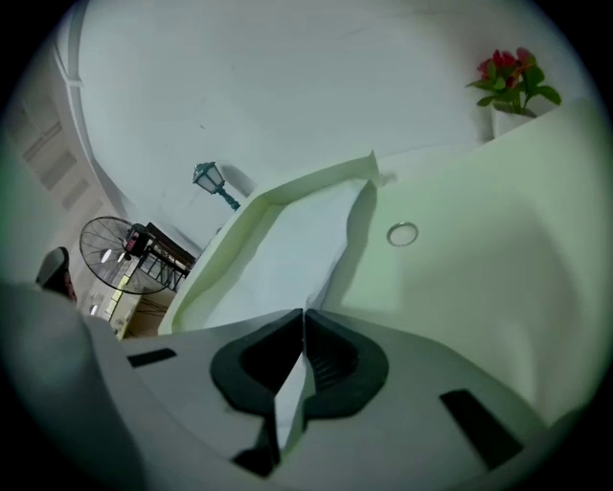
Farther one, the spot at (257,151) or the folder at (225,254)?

The spot at (257,151).

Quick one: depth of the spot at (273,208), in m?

0.247 m.

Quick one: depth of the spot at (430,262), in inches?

3.6 in.

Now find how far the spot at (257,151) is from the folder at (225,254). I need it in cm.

24.1 cm.

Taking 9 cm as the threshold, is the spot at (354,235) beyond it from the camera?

Yes.

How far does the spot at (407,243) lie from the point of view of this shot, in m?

0.113 m.

